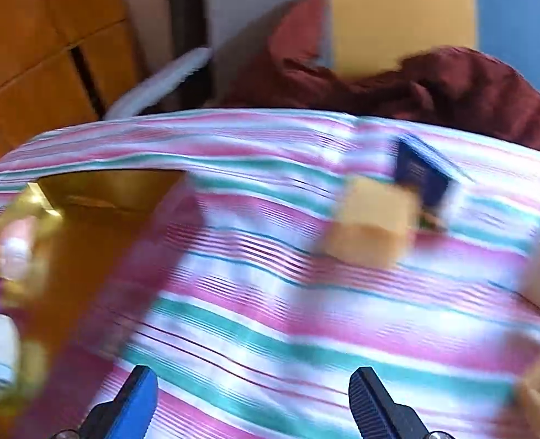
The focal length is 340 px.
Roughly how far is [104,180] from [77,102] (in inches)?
38.76

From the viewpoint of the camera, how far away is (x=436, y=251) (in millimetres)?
238

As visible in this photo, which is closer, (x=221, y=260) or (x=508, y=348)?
(x=508, y=348)

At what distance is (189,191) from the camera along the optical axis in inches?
10.30

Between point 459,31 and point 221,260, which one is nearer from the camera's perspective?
point 221,260

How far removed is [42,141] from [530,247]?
2.842 feet

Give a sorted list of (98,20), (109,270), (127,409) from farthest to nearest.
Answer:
(98,20), (109,270), (127,409)

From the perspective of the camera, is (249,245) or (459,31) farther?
(459,31)

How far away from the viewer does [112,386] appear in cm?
18.8

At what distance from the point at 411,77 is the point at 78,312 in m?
0.581

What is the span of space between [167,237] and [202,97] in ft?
3.115

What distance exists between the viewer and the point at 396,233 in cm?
21.0

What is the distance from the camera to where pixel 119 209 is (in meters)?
0.342

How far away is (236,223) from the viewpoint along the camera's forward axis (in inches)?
11.23

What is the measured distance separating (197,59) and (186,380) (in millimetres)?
949

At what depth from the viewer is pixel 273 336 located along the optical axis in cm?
20.7

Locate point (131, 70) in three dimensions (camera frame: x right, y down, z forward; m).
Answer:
(-0.572, -0.661, 1.271)

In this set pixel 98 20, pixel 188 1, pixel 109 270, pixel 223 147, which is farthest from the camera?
pixel 98 20

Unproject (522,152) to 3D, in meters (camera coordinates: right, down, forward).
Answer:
(0.315, -0.101, 0.334)

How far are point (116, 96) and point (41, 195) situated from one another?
99.9cm

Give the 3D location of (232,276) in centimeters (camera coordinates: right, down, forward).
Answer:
(-2.8, 4.2, 24.5)

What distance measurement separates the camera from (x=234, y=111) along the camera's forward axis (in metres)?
0.475

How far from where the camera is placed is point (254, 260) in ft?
0.827
